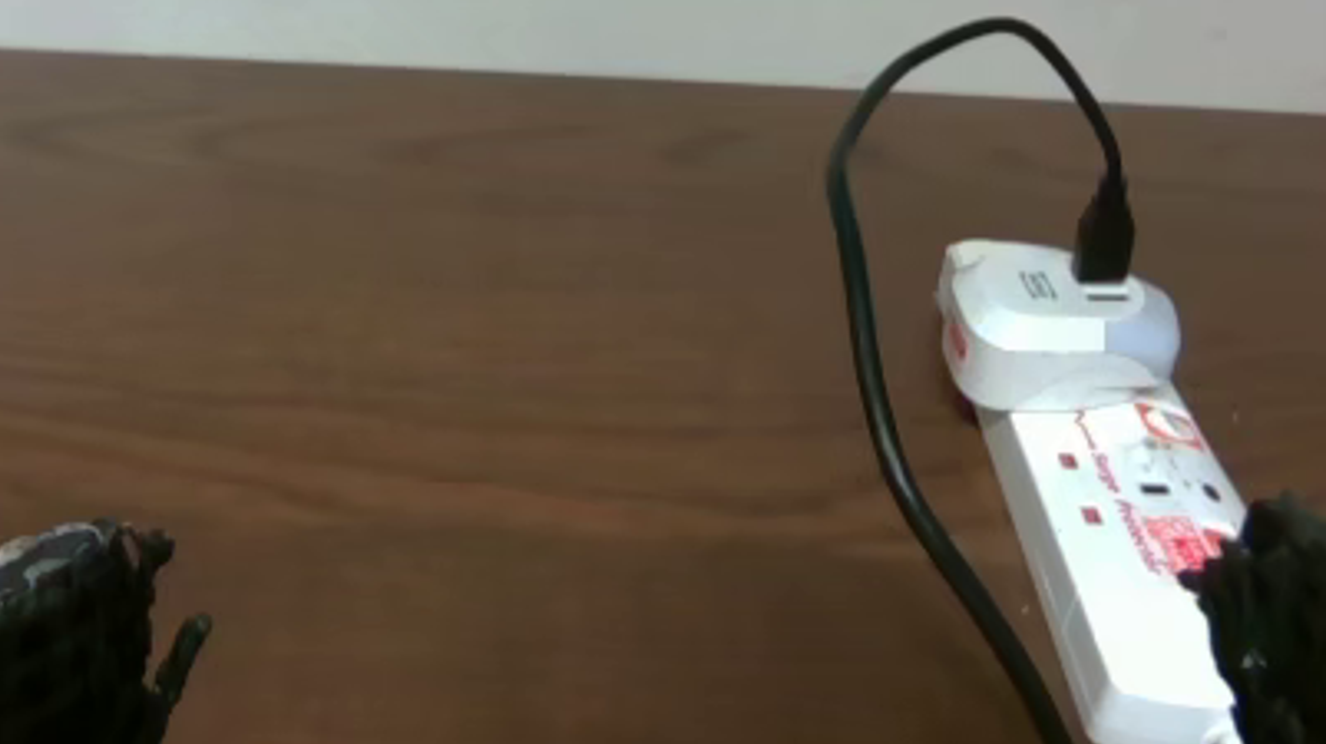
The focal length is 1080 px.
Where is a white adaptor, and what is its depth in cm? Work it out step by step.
Location: (1056, 345)
Edge pixels: (1019, 528), (1212, 456)
Size in pixels = sqrt((1212 - 1019)**2 + (528 - 456)**2) = 206 px
True size ~ 6.3 cm
Distance from the camera = focal length * true size / size in pixels = 1080 * 6.3 / 206 = 33.0 cm
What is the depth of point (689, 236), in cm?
47.6
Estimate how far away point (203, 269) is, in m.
0.439
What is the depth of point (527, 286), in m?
0.438
